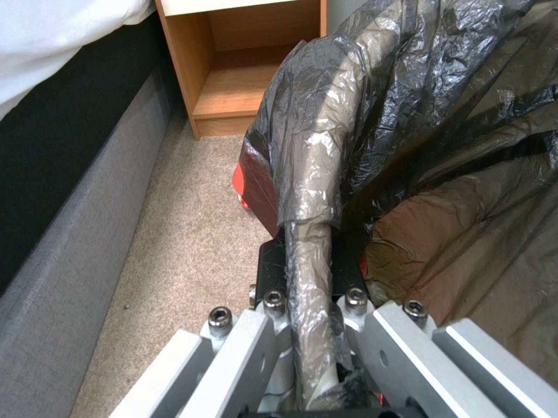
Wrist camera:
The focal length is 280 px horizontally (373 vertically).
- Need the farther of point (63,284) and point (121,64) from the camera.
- point (121,64)
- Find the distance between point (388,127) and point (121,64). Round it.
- 0.62 m
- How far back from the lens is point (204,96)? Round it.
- 0.83 m
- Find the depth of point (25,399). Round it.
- 0.40 m
